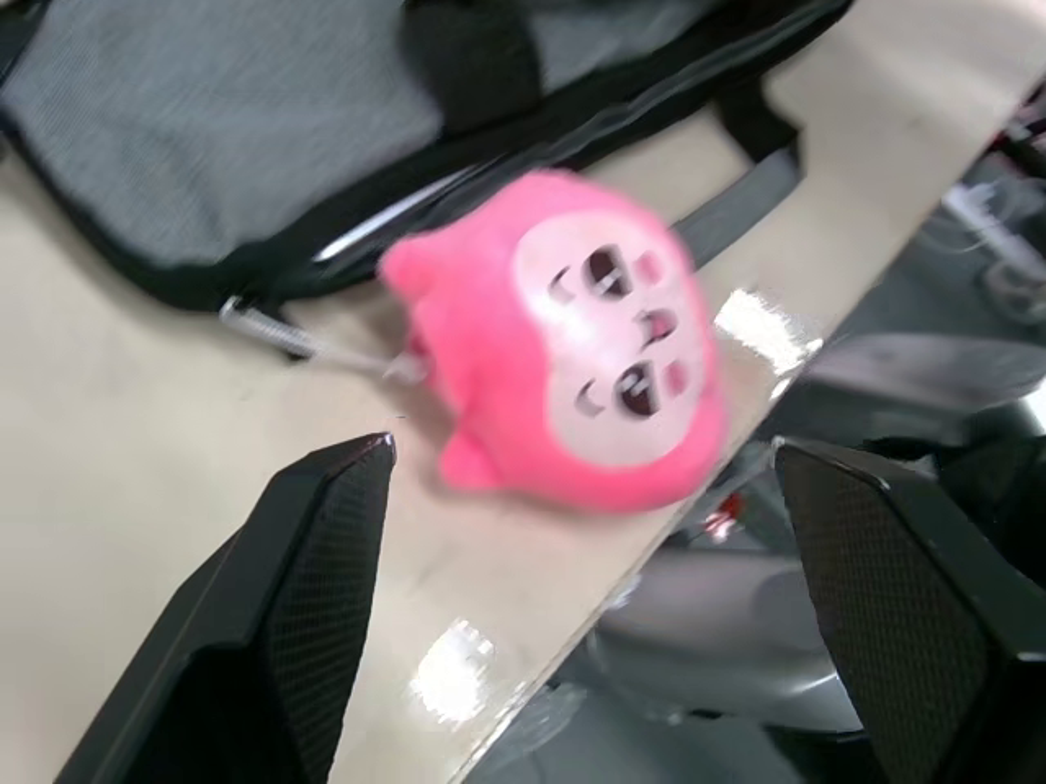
Would panning the wrist camera slightly left bring the bag at column 241, row 151 nearer the image centre?
Answer:
yes
To move the bag at column 241, row 151 farther from the middle of the picture, which way would it have to go, left or right?
Answer:
left
